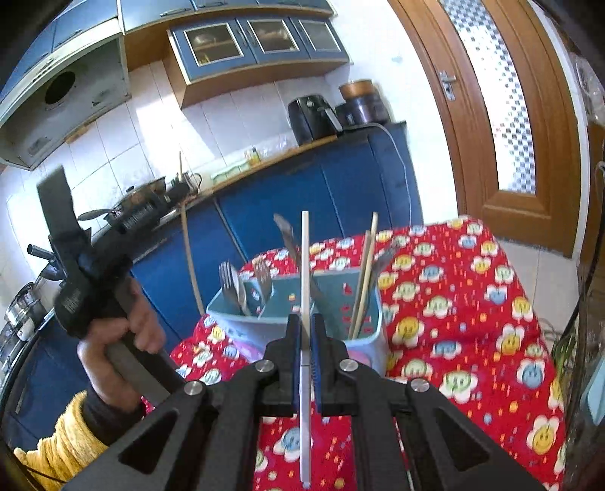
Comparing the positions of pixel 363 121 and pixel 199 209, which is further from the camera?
pixel 363 121

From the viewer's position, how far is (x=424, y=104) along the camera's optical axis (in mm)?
998

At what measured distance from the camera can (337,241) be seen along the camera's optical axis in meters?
0.520

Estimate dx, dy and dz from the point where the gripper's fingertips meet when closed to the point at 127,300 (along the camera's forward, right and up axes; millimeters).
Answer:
(9, -135, 8)

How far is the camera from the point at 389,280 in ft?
1.116

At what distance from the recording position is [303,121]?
3.558ft

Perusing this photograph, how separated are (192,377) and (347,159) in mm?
1054

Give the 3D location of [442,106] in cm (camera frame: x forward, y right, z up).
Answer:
(91.5, 78.9, 88.6)

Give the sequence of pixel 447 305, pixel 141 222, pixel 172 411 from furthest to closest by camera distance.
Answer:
pixel 447 305, pixel 141 222, pixel 172 411

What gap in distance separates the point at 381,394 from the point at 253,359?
239 mm

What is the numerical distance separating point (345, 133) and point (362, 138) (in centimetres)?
9.5

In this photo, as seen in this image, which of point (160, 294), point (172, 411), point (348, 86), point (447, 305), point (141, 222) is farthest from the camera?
point (348, 86)

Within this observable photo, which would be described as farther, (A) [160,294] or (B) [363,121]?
(B) [363,121]

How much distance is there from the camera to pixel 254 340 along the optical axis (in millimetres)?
238

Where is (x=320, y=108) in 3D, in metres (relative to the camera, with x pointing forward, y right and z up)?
(1.050, 0.091, 0.831)

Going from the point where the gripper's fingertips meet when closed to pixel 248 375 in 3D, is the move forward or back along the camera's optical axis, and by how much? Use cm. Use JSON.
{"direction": "back", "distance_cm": 5.7}

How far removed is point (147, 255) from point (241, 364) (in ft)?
1.840

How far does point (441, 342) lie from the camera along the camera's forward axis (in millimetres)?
229

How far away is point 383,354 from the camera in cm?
22.0

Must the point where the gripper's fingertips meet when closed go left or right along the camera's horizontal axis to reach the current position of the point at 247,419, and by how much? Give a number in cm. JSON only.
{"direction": "left", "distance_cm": 1.7}

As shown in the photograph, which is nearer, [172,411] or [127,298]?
[172,411]

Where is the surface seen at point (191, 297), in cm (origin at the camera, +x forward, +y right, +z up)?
(75.4, -39.9, -12.3)

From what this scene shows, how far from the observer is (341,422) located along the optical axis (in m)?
0.188

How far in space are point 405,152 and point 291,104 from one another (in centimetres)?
77.0

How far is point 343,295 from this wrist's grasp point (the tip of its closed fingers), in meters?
0.119

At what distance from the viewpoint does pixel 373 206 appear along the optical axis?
1.185 m

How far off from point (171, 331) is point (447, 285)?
850 mm
